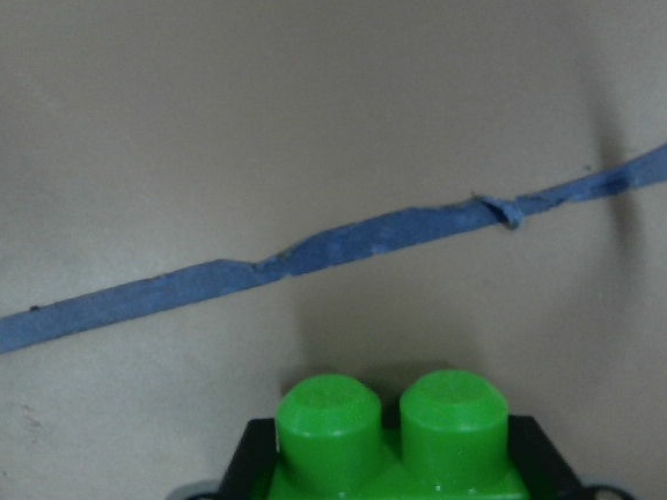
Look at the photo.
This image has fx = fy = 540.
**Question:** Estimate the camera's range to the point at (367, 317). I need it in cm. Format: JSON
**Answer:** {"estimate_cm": 15}

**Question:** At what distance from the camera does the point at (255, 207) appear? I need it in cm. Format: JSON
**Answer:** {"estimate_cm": 14}

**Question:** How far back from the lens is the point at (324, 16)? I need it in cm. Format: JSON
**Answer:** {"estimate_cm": 13}

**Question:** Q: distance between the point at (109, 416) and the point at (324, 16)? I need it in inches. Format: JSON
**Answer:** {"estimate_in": 5}

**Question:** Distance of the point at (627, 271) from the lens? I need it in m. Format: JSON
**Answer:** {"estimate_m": 0.14}

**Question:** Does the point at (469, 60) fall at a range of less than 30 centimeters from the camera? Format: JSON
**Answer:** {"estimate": true}

